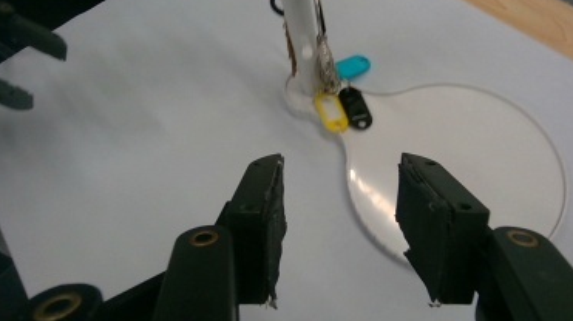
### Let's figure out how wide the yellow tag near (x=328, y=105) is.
To grasp the yellow tag near (x=328, y=105), the gripper must open about 2.3 centimeters.

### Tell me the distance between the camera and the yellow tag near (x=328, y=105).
Looking through the camera, the yellow tag near (x=328, y=105) is about 31.1 centimeters away.

